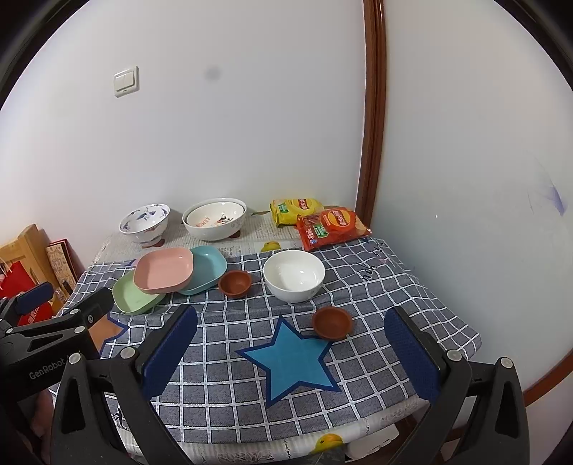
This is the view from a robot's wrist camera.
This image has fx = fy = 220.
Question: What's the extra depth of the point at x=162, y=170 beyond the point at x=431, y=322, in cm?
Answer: 23.6 cm

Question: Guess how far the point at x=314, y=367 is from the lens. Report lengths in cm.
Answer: 31.7 cm

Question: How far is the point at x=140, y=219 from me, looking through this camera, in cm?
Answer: 62.6 cm

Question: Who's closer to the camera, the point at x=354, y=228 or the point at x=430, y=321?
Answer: The point at x=430, y=321

